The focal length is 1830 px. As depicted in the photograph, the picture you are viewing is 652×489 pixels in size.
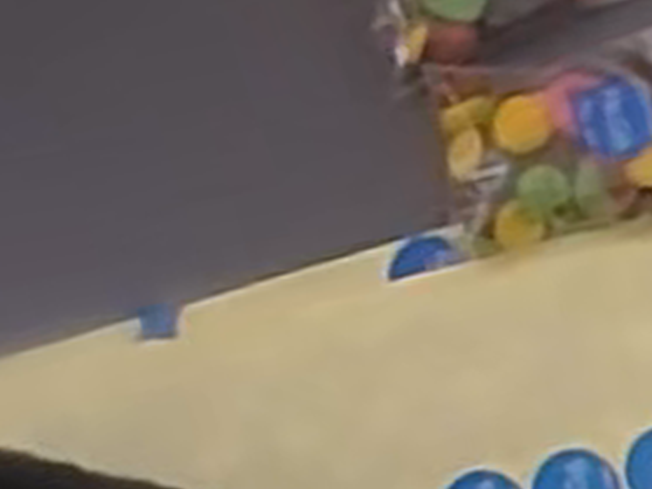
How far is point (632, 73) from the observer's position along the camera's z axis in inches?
24.48

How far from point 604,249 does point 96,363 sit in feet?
0.576

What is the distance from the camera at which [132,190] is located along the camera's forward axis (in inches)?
32.06

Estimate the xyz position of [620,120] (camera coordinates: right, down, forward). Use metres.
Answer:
(0.100, -0.042, 0.617)

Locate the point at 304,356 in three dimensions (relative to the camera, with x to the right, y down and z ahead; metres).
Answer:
(-0.007, 0.038, 0.620)

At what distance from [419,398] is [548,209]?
0.077 m

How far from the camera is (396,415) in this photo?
24.09 inches

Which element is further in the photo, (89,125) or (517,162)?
(89,125)

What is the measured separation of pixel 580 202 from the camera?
618 millimetres

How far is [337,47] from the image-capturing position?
2.551ft

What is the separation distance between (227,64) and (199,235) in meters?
0.083

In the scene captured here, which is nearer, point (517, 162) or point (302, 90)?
point (517, 162)

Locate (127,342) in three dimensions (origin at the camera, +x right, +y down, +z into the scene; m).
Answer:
(-0.067, 0.033, 0.624)

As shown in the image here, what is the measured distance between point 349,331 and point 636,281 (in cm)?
9.9

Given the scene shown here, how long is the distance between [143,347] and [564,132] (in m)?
0.160

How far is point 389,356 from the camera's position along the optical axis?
0.618 meters

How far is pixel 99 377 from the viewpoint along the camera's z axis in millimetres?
620

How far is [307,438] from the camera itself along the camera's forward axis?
0.611 metres

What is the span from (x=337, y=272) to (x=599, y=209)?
0.302 feet

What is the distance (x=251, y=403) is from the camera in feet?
2.023

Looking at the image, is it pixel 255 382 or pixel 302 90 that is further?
pixel 302 90
